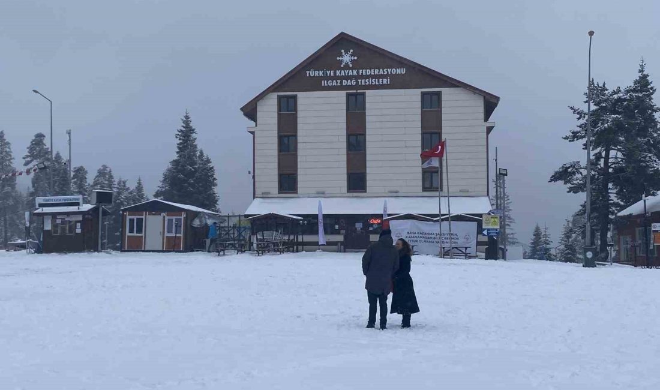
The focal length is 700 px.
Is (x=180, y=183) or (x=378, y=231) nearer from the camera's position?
(x=378, y=231)

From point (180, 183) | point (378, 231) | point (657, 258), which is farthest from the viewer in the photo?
point (180, 183)

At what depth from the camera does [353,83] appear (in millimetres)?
45281

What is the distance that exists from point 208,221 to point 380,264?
31742 mm

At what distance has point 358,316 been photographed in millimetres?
13008

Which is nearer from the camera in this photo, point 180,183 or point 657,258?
point 657,258

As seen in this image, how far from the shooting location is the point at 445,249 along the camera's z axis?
3500 cm

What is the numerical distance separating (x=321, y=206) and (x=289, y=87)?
9.76 m

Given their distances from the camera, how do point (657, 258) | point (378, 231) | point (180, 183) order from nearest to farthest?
point (657, 258) < point (378, 231) < point (180, 183)

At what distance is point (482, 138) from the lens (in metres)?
44.1

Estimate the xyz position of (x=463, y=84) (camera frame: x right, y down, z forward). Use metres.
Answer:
(8.44, -6.96, 44.16)

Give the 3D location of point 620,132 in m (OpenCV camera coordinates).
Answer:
(16.98, -3.64, 40.88)

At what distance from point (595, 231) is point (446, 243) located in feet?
49.8

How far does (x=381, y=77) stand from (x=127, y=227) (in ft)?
60.3

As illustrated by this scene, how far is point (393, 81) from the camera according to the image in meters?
45.0

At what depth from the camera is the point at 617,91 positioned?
42656 mm

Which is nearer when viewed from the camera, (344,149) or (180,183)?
(344,149)

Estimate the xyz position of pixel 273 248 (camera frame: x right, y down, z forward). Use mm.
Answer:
(-2911, 2757, 35844)

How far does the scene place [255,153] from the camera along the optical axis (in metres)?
45.2

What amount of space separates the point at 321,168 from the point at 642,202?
19202 millimetres

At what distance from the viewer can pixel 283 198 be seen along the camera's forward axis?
4484 cm

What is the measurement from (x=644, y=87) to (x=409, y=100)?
14969 mm

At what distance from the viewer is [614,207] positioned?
4272 cm
